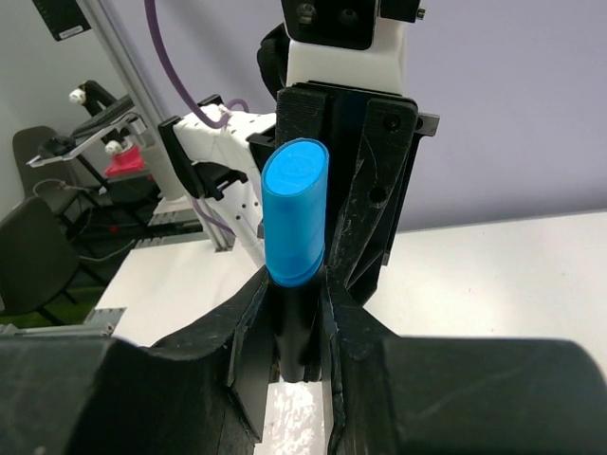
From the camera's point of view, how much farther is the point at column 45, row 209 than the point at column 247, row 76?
Roughly 0.872 meters.
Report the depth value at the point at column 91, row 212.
Roughly 2.845 meters.
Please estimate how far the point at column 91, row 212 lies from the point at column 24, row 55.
Roughly 1.209 meters.
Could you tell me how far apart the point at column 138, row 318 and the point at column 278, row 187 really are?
Roughly 0.868 meters.
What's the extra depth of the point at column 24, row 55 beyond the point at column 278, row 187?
Roughly 1.872 meters.
